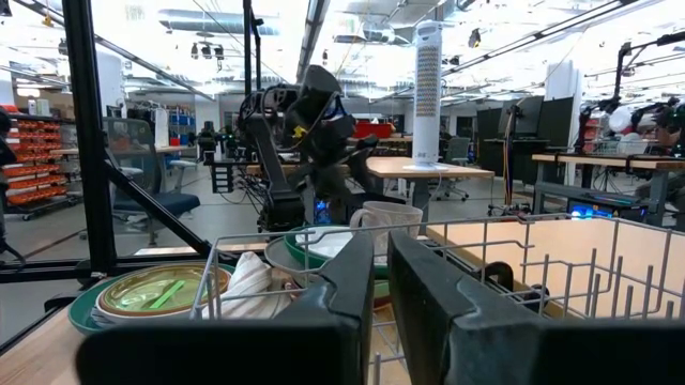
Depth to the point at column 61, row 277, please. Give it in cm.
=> 71.5
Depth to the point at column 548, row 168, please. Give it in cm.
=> 363.6
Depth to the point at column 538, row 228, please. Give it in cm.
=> 113.9
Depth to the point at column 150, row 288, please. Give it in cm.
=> 55.8
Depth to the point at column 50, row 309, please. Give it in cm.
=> 60.7
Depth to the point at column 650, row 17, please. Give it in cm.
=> 463.4
